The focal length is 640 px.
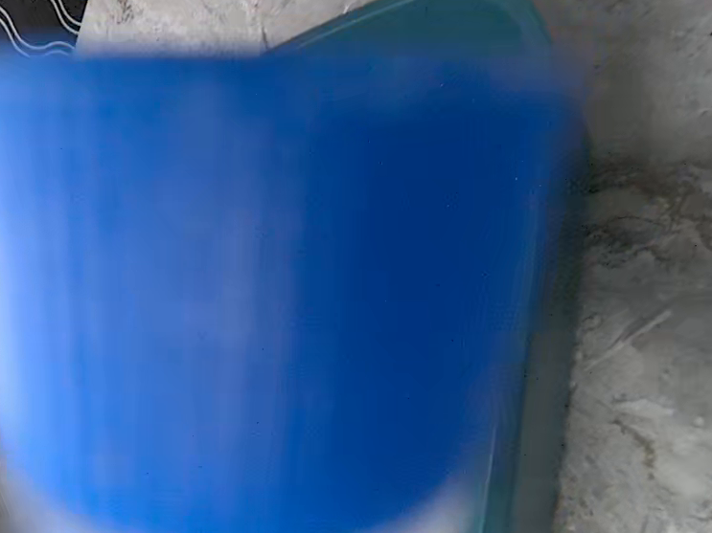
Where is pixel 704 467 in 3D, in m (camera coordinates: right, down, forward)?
(0.097, 0.057, 0.216)

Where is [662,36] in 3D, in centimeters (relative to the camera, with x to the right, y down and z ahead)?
(9.6, -6.9, 26.0)

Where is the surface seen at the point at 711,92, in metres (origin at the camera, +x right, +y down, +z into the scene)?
(0.105, -0.049, 0.246)

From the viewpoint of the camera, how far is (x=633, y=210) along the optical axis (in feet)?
0.815

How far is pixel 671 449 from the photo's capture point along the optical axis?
0.730ft

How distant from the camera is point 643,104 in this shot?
25.7 centimetres

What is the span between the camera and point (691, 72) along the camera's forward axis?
251 mm

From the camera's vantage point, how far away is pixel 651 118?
25.4cm

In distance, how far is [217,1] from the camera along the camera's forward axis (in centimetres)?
44.2

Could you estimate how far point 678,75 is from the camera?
9.96 inches

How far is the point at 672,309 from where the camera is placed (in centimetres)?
23.3

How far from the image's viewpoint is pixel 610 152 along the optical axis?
0.849 feet
